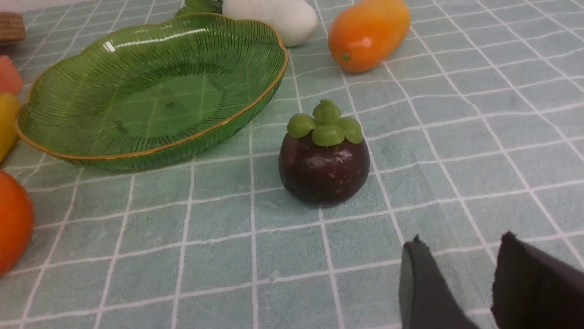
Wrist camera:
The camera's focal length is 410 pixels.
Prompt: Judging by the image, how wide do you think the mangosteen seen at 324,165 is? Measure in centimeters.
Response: 6.0

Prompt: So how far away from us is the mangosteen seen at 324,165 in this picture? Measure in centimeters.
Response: 26.1

